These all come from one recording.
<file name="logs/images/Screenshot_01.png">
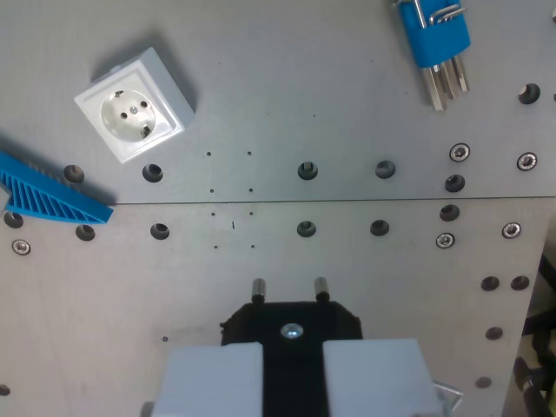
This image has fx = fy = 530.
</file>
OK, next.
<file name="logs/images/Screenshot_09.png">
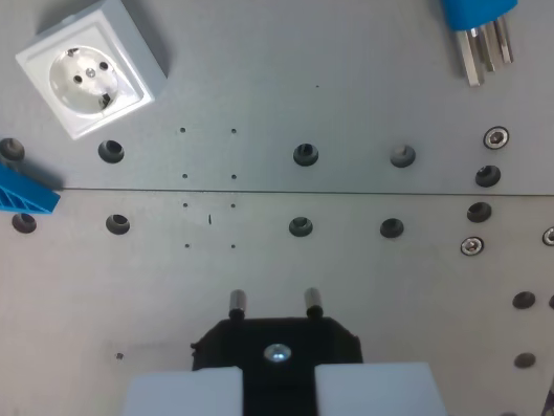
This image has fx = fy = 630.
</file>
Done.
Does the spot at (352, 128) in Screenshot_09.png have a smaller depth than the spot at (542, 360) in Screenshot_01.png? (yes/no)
yes

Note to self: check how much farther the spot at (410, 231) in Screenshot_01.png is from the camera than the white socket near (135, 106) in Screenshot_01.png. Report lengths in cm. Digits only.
9.5

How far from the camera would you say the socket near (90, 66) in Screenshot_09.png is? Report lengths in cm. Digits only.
38.8

